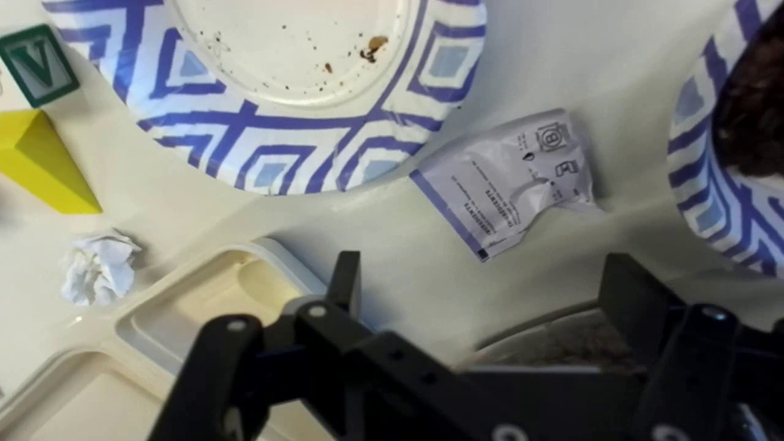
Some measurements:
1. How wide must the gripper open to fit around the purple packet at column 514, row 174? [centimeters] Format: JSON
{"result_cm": 7.4}
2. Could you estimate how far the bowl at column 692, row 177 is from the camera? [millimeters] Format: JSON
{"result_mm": 165}
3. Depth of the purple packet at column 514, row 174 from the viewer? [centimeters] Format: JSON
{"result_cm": 20.8}
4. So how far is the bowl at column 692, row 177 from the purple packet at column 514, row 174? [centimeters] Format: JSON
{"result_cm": 6.9}
